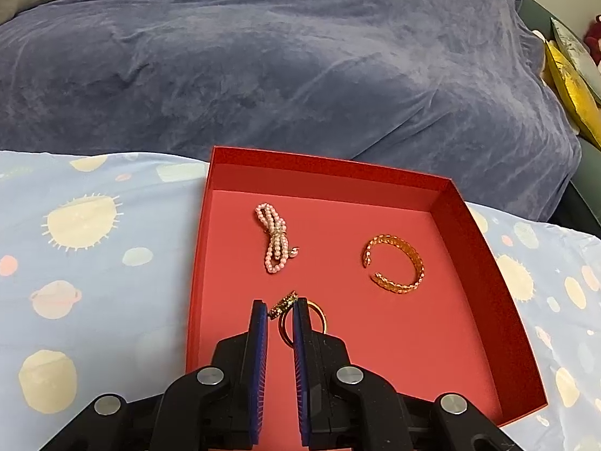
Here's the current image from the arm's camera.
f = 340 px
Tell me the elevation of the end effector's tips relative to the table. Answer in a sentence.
I'd estimate 0.09 metres.
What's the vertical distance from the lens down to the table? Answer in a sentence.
It's 0.21 metres up.
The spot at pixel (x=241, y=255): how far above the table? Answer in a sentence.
Its height is 0.00 metres.
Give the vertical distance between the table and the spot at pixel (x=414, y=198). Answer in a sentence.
Its height is 0.02 metres.
